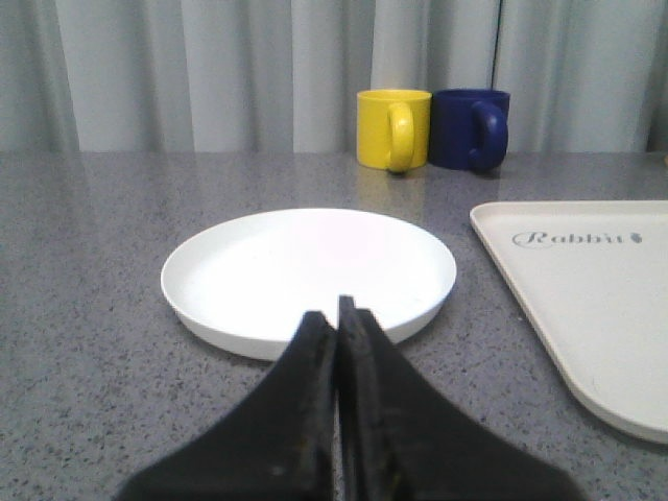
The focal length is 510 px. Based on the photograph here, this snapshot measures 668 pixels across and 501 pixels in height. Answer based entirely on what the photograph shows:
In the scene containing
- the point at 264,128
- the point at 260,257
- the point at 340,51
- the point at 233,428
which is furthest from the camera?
the point at 264,128

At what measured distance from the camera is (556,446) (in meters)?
0.208

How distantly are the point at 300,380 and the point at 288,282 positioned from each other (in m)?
0.255

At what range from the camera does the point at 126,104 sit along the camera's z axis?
665mm

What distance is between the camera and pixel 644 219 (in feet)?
1.394

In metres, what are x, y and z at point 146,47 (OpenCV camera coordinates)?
(-0.239, -0.229, 0.655)

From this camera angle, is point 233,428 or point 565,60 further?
point 565,60

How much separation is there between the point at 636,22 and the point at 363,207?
41.1 cm

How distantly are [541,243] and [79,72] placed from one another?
1.886 ft

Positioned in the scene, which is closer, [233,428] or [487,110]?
[233,428]

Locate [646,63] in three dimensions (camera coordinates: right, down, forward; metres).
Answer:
(0.374, -0.197, 0.619)

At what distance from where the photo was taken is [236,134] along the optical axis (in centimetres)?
68.7

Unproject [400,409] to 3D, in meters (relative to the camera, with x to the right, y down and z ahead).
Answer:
(0.010, 0.027, 0.076)

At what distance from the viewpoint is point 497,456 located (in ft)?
0.210

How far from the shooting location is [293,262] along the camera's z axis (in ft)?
1.208

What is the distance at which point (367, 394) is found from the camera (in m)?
0.083

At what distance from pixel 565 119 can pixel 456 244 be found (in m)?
0.374

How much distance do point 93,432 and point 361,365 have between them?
0.576ft

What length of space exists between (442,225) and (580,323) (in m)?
0.167

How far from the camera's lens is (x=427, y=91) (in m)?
0.667

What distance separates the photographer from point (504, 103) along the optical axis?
22.33 inches

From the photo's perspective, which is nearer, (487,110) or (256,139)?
(487,110)

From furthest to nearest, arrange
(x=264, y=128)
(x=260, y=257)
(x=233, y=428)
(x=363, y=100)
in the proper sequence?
1. (x=264, y=128)
2. (x=363, y=100)
3. (x=260, y=257)
4. (x=233, y=428)
